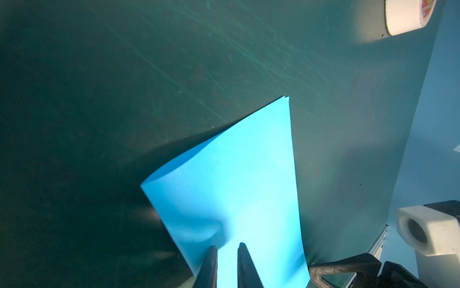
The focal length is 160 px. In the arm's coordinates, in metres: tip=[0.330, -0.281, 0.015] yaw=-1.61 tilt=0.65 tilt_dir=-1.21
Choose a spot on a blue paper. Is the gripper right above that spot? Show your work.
Blue paper: pixel (221, 194)
Going straight down, the gripper lands at: (222, 239)
Gap right in the image ≈ -0.001 m
Gap up in the image ≈ 0.028 m
Image right, in the arm's axes = (cos(yaw), sin(yaw)) = (cos(-1.61), sin(-1.61)) = (-0.039, -0.999)
Image up, in the arm's axes = (-sin(yaw), cos(yaw)) = (0.999, -0.039)
Move = gap right * image right + gap up * image up = -0.001 * (-0.039, -0.999) + 0.028 * (0.999, -0.039) = (0.028, 0.000) m
New position = tip + move = (0.330, -0.281) + (0.028, 0.000) = (0.358, -0.281) m
Length of the move = sqrt(0.028^2 + 0.000^2) = 0.028 m
Lined up (within 0.02 m)? 0.028 >= 0.02, so no
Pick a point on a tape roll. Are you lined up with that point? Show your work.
Tape roll: pixel (408, 14)
Going straight down, the gripper lands at: (222, 239)
Gap right in the image ≈ 0.205 m
Gap up in the image ≈ 0.158 m
Image right, in the arm's axes = (cos(yaw), sin(yaw)) = (cos(-1.61), sin(-1.61)) = (-0.039, -0.999)
Image up, in the arm's axes = (-sin(yaw), cos(yaw)) = (0.999, -0.039)
Move = gap right * image right + gap up * image up = 0.205 * (-0.039, -0.999) + 0.158 * (0.999, -0.039) = (0.150, -0.211) m
New position = tip + move = (0.330, -0.281) + (0.150, -0.211) = (0.480, -0.492) m
Length of the move = sqrt(0.150^2 + (-0.211)^2) = 0.259 m
Lined up (within 0.02 m)? 0.259 >= 0.02, so no
